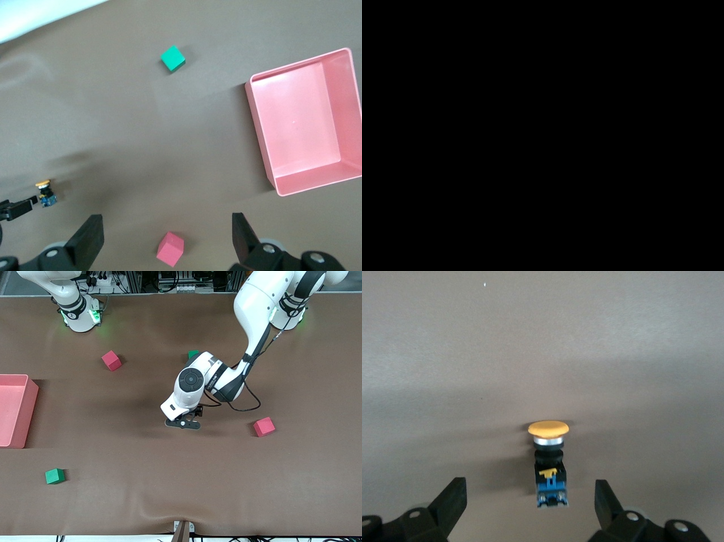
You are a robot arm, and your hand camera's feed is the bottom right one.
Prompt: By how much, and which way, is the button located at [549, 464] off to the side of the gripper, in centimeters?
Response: Something like 1.4 centimeters right.

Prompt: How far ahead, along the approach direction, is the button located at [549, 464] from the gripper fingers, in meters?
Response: Roughly 0.035 meters.

